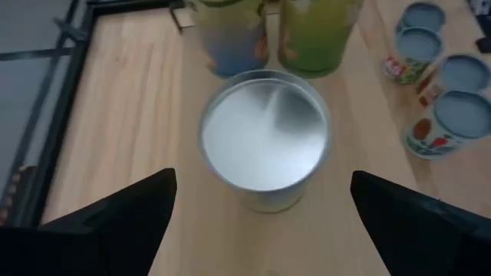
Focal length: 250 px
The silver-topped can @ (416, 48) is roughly 2.3 inches across.
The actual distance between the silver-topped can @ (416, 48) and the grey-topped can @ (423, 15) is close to 4.0 inches.
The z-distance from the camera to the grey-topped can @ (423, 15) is 16.0 inches.
